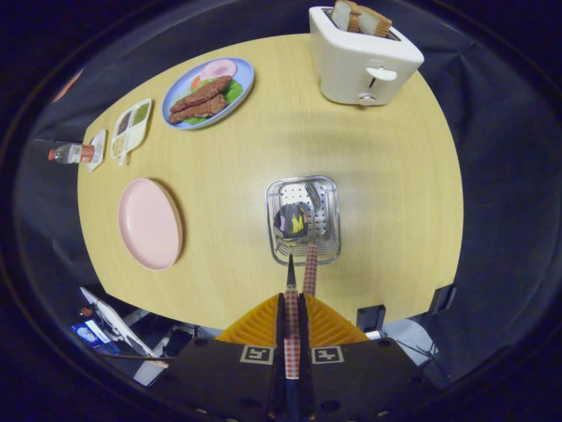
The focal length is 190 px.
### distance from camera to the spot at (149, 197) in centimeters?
33.3

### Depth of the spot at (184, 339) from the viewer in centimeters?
126.7

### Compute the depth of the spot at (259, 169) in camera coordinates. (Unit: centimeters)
30.6

